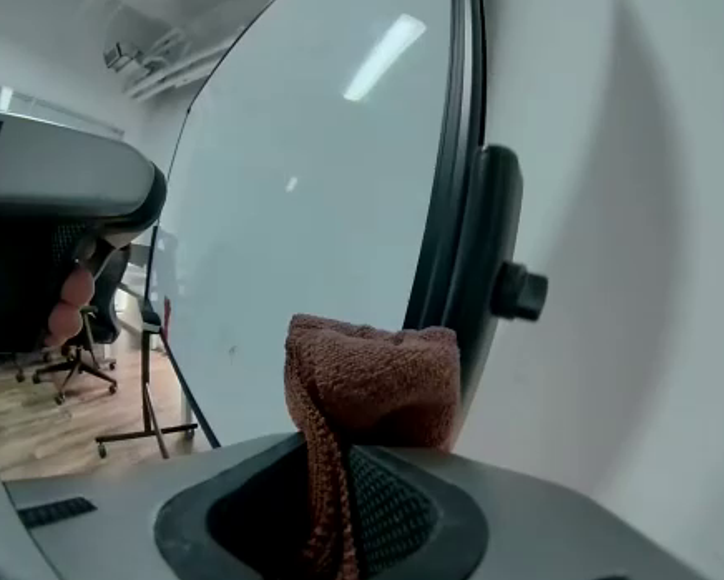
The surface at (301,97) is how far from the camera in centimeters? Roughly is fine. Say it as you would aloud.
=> twenty-three centimetres
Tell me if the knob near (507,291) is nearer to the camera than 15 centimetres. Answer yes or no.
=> yes
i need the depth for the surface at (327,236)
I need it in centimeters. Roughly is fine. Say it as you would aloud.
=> eighteen centimetres
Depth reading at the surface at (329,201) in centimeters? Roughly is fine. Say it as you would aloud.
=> eighteen centimetres
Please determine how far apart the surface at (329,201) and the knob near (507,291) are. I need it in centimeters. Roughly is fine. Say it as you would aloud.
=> fourteen centimetres
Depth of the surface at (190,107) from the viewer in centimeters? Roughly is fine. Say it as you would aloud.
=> eighty-two centimetres
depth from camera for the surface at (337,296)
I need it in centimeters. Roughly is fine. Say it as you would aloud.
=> seventeen centimetres
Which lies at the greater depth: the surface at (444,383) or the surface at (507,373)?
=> the surface at (507,373)
